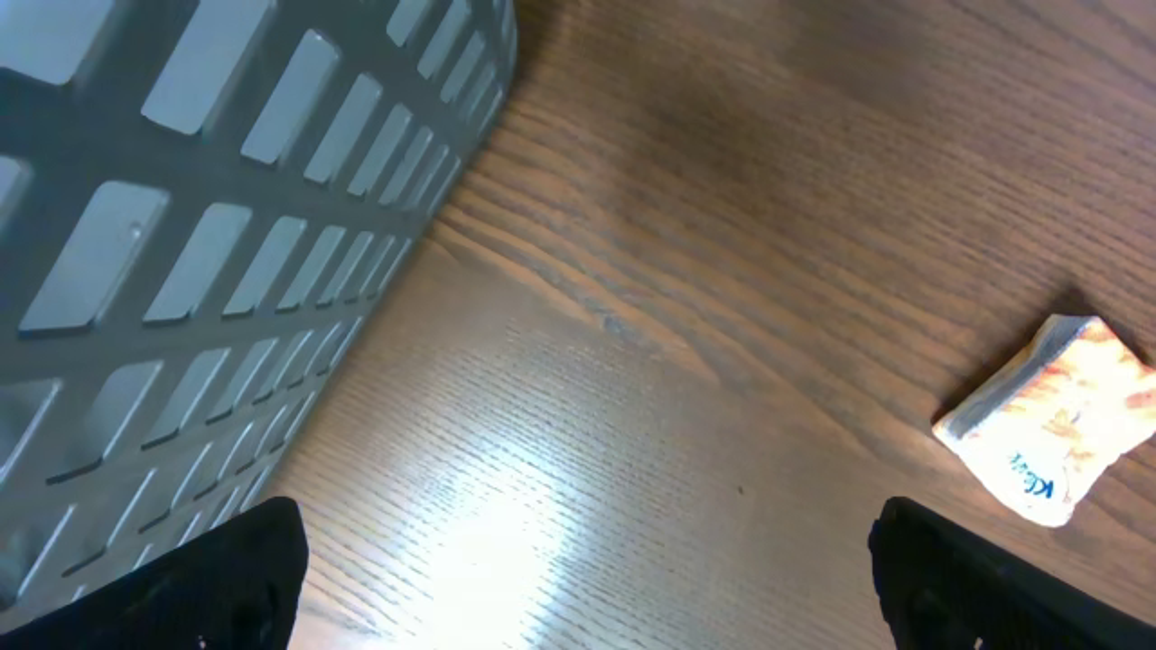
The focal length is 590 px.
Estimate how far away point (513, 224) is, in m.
0.277
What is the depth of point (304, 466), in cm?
29.0
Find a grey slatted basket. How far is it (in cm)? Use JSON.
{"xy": [242, 136], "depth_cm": 11.5}
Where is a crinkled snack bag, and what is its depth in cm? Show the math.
Position in the image: (1057, 416)
Edge pixels: (986, 487), (1126, 347)
Size in the image = √((1126 - 986)² + (487 - 347)²) = 198 px
Physical size ≈ 7.6 cm
Depth = focal length · physical size / size in the image = 590 · 7.6 / 198 = 22.6 cm
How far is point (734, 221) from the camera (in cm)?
26.8
